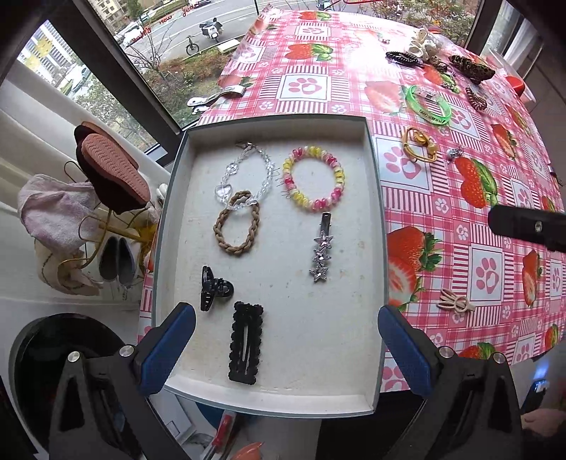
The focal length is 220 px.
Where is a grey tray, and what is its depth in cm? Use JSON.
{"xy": [376, 212], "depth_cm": 19.4}
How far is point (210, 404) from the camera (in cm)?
15.4
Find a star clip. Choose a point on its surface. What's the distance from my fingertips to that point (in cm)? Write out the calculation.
Where the fingertips would meet: at (284, 298), depth ≈ 13.1 cm
Star clip: at (321, 251), depth ≈ 20.1 cm
Forward = object depth - fingertip depth = 20.1 - 13.1 = 7.0 cm
Right of the fingertips ≈ 3.4 cm
Down from the fingertips ≈ -2.6 cm
Total distance = √(forward² + right² + down²) = √(7.0² + 3.4² + (-2.6)²) = 8.2 cm
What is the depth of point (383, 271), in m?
0.168
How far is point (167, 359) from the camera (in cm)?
7.2
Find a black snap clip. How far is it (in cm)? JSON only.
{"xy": [246, 343], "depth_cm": 19.0}
